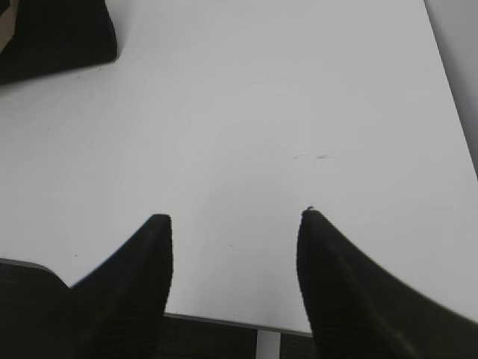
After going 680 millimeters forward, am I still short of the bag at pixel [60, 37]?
no
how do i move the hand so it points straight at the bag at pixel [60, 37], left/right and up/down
177 millimeters left / 36 millimeters up
